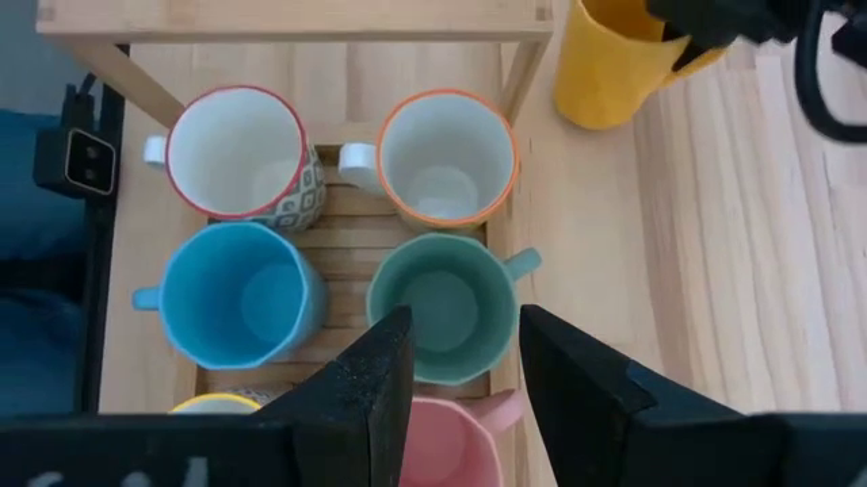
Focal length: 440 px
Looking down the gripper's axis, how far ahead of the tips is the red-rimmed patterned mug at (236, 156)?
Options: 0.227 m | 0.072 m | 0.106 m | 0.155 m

0.227 m

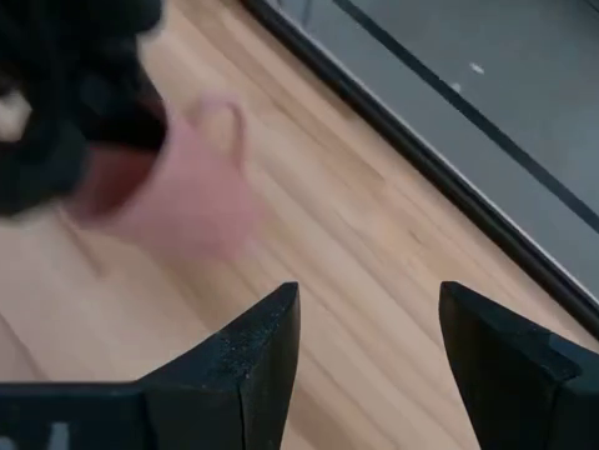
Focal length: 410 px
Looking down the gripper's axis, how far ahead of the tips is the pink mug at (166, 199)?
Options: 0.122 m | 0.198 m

0.122 m

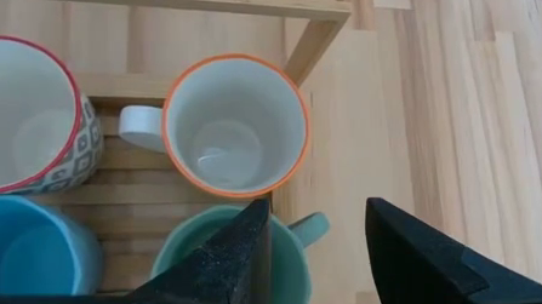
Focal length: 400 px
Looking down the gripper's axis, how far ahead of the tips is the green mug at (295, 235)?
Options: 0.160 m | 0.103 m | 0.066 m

0.103 m

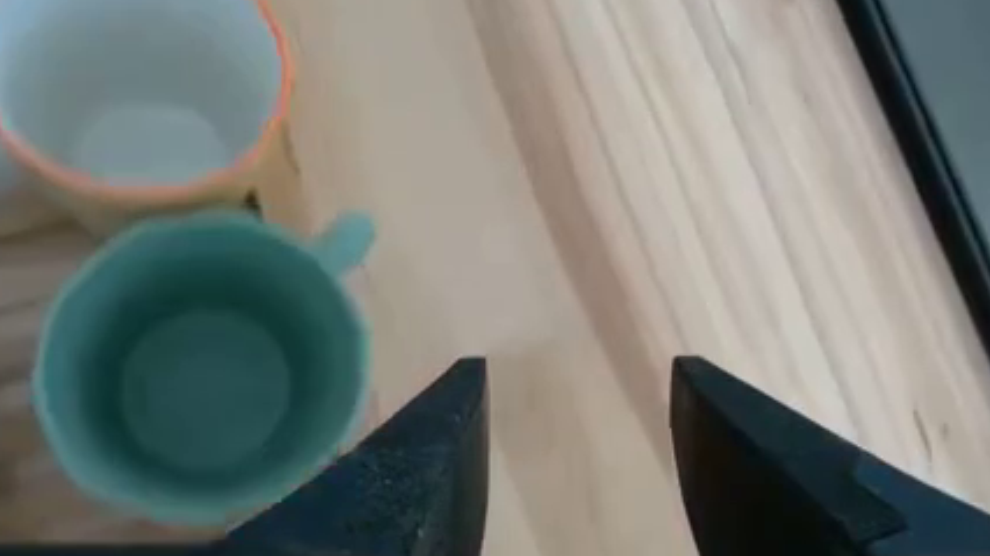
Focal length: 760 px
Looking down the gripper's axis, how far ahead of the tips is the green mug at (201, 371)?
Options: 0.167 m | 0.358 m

0.167 m

